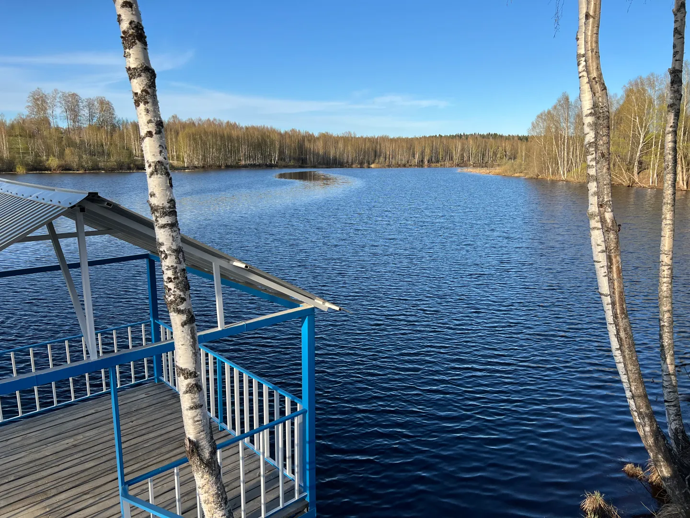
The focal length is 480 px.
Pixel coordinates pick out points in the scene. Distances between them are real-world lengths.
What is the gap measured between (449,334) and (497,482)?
22.0ft

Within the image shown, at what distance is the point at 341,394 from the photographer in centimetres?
1159

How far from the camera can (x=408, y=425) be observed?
10.4 m

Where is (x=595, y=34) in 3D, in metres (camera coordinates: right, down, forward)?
(3.03, -2.71, 5.86)

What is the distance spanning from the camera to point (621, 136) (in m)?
56.6

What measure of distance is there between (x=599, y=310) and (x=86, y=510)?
16541mm

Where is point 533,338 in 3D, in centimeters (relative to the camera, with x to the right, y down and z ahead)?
(574, 242, 1474)

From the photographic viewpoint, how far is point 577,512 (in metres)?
7.82

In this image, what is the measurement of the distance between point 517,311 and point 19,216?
15419mm

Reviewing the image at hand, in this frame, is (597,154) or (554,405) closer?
(597,154)

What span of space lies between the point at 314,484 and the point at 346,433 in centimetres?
382

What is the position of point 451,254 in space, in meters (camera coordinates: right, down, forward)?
(5.76, -0.25, 26.12)

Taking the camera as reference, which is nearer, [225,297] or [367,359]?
[367,359]

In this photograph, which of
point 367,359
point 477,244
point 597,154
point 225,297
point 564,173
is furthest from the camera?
point 564,173

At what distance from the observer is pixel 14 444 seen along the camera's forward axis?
6906 mm

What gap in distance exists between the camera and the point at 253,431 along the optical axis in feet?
19.1

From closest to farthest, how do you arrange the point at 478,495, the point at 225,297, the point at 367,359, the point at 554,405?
the point at 478,495 < the point at 554,405 < the point at 367,359 < the point at 225,297

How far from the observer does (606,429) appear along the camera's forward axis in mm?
10172

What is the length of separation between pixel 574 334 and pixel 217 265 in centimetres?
1295

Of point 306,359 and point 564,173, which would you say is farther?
point 564,173

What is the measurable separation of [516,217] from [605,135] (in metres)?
33.5

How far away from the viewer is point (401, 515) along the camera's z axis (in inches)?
310

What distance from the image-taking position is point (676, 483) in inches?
274
